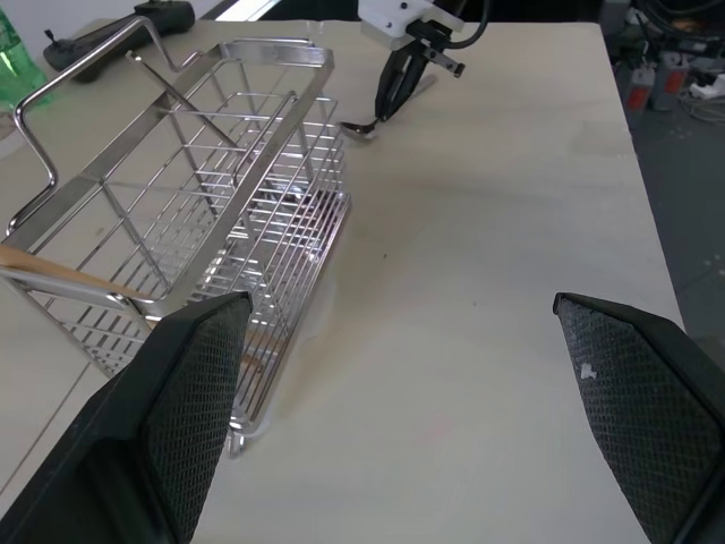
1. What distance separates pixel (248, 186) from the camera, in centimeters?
21.2 cm
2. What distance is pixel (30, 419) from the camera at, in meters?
0.295 m
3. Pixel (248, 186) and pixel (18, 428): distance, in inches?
9.4 in
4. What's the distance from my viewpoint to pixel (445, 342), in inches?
11.7 in
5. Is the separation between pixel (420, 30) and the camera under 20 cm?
no
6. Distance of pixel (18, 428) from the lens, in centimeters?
29.2 cm
